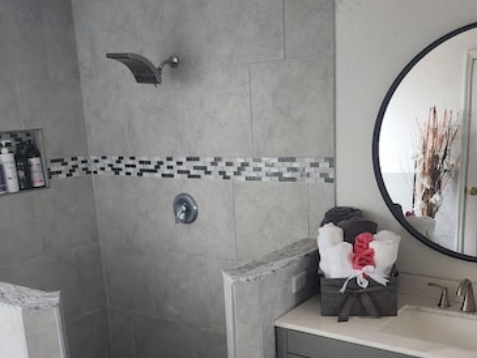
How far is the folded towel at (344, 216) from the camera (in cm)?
244.7
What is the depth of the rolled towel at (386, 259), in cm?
216.0
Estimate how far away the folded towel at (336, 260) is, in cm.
217.2
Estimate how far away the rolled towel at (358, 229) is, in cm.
228.1
